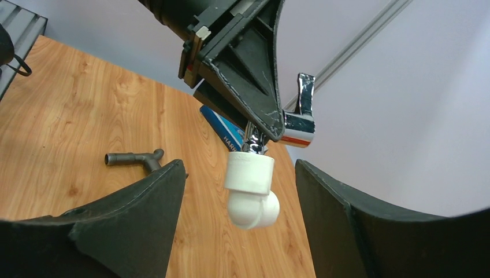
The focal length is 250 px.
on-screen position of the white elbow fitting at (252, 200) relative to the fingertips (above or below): below
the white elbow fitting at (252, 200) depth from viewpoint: 181 millimetres
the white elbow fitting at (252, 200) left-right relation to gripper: right
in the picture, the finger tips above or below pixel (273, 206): above
